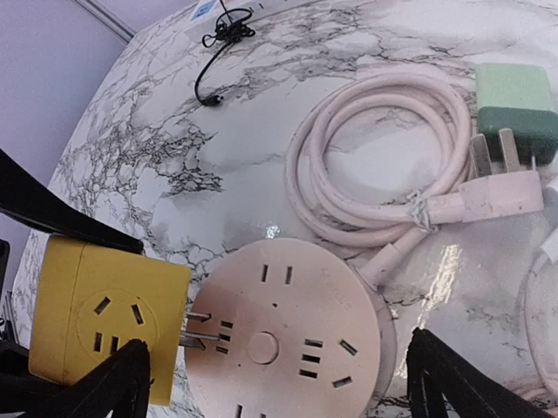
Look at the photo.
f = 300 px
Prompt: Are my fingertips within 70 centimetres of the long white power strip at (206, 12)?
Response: Yes.

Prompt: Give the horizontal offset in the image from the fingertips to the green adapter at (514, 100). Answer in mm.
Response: Right 107 millimetres.

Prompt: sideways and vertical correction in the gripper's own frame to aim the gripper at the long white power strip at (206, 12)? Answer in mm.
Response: Left 77 millimetres; up 164 millimetres.

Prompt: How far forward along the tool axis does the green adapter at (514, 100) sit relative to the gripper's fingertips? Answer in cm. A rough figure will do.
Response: 5 centimetres.

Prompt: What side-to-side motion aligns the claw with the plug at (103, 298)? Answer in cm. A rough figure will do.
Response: Left 6 centimetres.

